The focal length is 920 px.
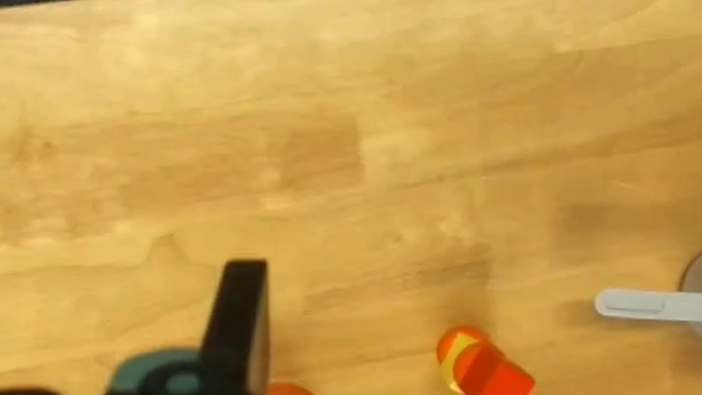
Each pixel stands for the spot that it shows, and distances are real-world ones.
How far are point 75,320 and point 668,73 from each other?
0.435 m

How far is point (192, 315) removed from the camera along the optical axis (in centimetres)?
60.1

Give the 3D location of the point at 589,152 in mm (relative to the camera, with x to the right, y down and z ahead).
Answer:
(166, -31, 641)

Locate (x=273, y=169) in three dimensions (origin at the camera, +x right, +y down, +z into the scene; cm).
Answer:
(-5.0, -1.8, 59.7)

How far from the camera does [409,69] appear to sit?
1.988 feet

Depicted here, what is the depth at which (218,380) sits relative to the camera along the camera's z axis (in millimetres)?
117

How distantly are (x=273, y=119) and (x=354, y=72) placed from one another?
0.200 feet

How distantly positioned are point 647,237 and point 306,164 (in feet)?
0.829

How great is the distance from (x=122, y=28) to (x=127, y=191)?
102mm

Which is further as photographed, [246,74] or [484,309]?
[484,309]

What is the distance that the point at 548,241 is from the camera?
0.645 meters

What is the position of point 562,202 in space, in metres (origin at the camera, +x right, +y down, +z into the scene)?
(0.147, 0.003, 0.643)

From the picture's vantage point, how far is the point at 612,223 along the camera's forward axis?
2.142ft

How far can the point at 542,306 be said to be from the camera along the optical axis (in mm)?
651

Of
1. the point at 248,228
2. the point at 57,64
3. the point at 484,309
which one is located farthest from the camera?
the point at 484,309

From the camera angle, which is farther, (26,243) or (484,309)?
(484,309)

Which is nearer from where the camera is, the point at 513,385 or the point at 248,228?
the point at 513,385

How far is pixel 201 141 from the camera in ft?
1.919

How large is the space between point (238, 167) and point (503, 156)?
180mm

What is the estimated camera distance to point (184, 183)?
1.926ft

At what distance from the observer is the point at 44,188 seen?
570mm

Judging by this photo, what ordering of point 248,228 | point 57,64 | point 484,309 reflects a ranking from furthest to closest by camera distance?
point 484,309
point 248,228
point 57,64

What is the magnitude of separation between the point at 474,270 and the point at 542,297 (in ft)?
0.181
